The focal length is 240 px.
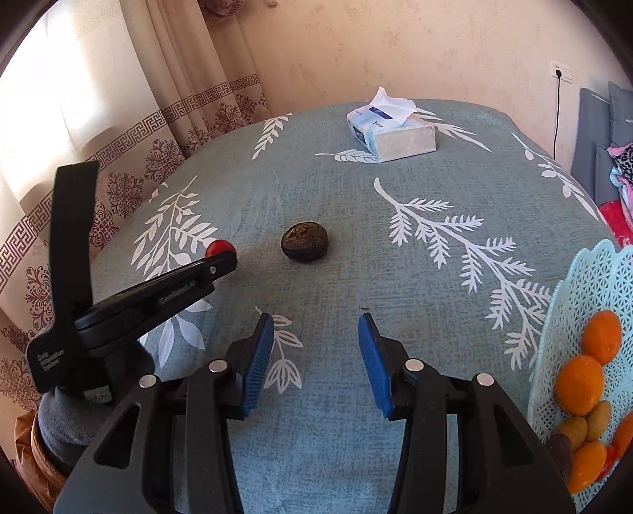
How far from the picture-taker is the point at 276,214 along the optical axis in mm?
275

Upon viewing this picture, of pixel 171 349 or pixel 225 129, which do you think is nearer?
pixel 171 349

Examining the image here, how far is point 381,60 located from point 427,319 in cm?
107.0

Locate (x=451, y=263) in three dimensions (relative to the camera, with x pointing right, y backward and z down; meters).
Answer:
(0.110, -0.172, 0.003)

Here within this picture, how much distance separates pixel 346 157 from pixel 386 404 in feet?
1.057

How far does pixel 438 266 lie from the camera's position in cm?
17.4

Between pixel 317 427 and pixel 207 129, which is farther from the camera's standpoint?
pixel 207 129

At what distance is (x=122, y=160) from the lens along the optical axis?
433mm

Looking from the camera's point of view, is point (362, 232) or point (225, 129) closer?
point (362, 232)

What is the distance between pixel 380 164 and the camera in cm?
28.9

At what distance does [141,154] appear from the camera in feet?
1.530

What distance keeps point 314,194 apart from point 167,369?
0.796ft

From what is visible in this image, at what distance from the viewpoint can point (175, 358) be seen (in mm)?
178

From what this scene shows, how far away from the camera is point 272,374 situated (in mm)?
154

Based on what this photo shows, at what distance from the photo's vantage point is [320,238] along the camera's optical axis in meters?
0.208

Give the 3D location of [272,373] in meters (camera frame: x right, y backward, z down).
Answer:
(-0.028, -0.154, 0.079)

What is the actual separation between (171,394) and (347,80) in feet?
3.752
